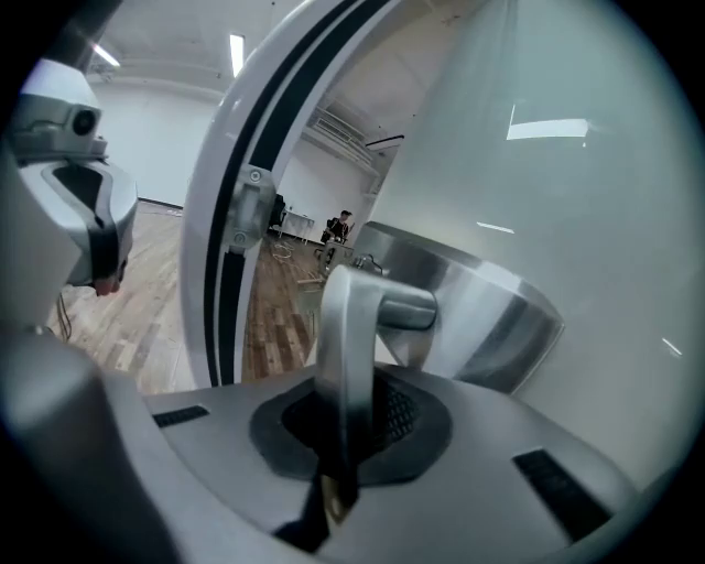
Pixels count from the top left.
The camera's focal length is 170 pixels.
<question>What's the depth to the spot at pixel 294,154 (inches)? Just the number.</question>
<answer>151.9</answer>
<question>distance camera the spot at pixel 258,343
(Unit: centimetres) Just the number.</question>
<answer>117.9</answer>
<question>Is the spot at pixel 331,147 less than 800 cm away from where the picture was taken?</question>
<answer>yes</answer>
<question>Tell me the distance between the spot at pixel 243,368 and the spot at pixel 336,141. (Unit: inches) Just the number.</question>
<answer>199.5</answer>
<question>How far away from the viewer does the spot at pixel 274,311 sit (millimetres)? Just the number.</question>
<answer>1624</answer>
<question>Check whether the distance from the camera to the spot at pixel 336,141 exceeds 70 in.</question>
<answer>yes</answer>
